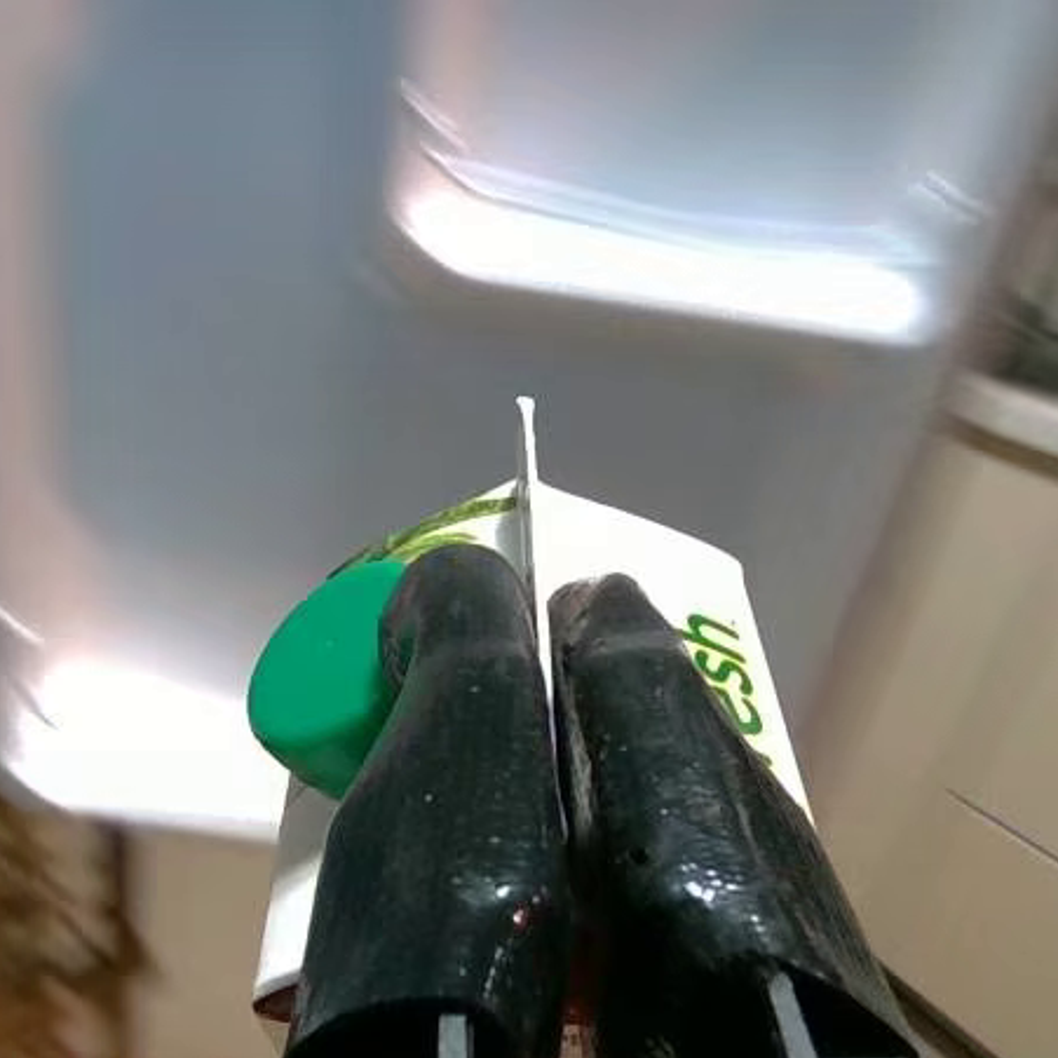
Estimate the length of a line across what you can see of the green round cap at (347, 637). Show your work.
Real span: about 2.7 cm
Edges: (285, 762), (387, 559)
Span in the image = sqrt((387 - 285)^2 + (762 - 559)^2) = 227 px
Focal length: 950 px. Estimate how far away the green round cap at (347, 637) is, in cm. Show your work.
Depth = focal length * real span / span in the image = 950 * 2.7 / 227 = 11.3 cm
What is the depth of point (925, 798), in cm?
96.5
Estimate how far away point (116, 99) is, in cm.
30.9
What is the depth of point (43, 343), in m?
0.347
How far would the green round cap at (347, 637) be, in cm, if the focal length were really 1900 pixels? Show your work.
Depth = focal length * real span / span in the image = 1900 * 2.7 / 227 = 22.6 cm
